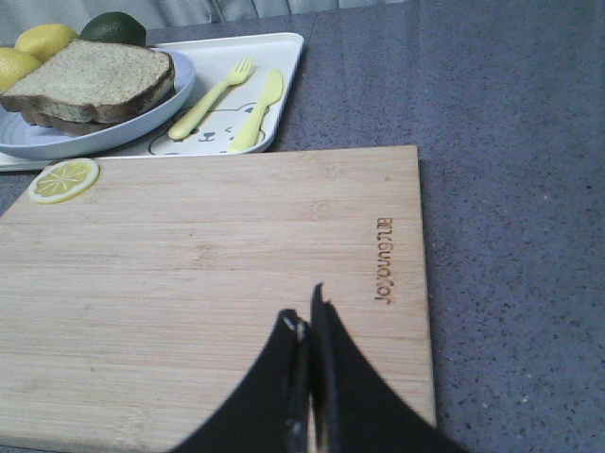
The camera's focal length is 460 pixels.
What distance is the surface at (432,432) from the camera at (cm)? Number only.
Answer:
6.5
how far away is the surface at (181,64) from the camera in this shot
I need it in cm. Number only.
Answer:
53.7
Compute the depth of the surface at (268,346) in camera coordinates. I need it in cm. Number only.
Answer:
9.3
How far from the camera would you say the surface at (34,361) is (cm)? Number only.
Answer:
26.6
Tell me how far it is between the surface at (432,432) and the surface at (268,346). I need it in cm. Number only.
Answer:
3.7
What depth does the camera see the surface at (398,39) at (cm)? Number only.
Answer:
55.8
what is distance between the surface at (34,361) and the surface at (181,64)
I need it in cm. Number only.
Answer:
37.4
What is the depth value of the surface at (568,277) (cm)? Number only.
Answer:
27.4
